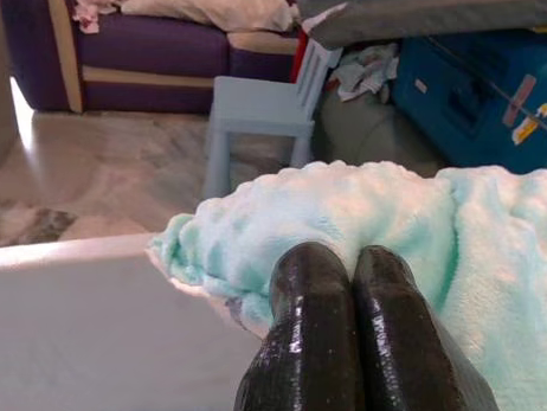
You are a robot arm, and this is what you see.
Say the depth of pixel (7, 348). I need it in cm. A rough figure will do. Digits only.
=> 35
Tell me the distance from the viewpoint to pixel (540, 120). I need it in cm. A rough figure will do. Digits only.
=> 72
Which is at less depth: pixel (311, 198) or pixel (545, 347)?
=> pixel (545, 347)
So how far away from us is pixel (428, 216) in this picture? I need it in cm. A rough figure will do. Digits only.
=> 12
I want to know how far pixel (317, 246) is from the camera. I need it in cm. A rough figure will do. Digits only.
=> 10
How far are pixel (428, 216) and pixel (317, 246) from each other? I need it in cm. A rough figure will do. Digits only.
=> 4
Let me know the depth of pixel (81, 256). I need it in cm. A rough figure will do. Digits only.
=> 34
